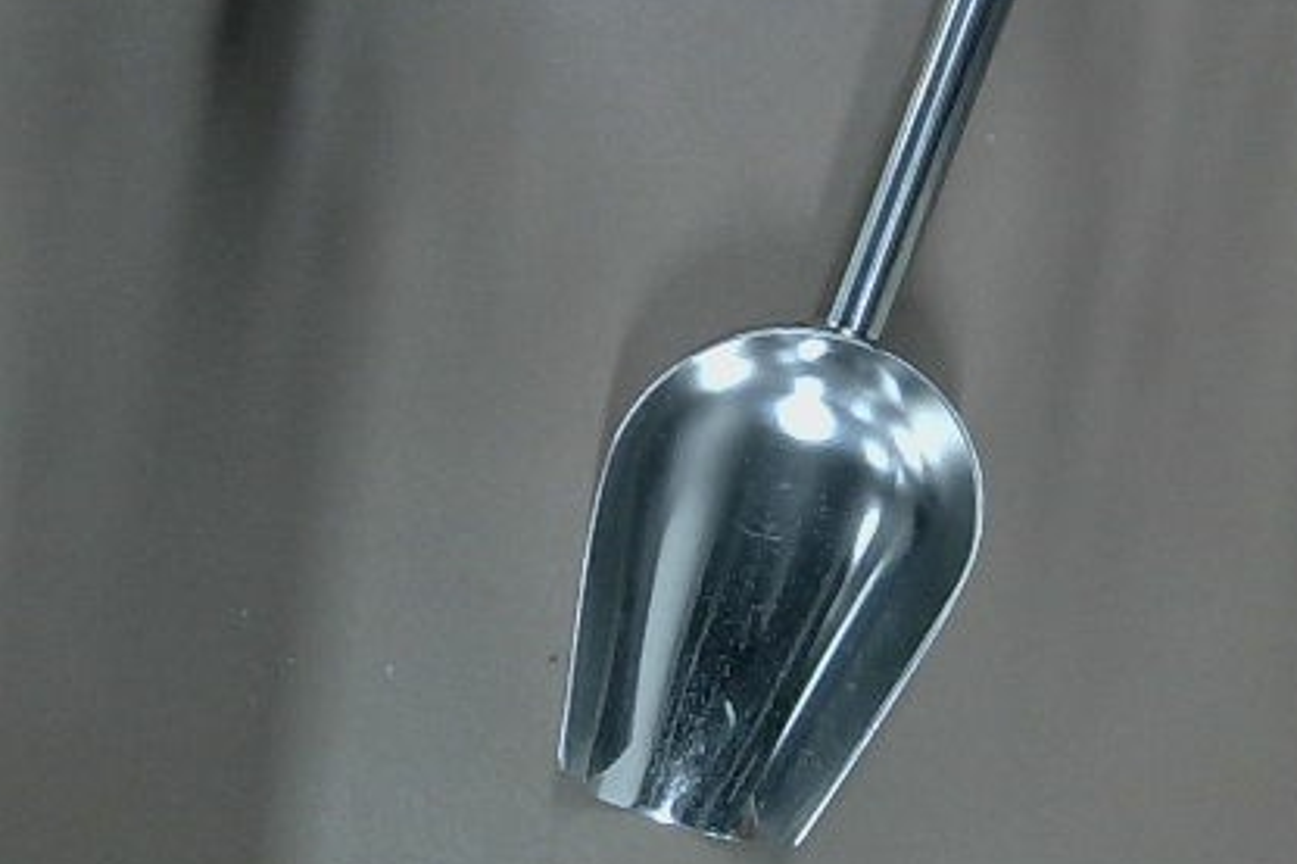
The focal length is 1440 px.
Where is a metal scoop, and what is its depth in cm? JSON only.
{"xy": [777, 584], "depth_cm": 38.2}
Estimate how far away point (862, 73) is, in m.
0.403
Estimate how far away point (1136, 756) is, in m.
0.412
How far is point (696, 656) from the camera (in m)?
0.386
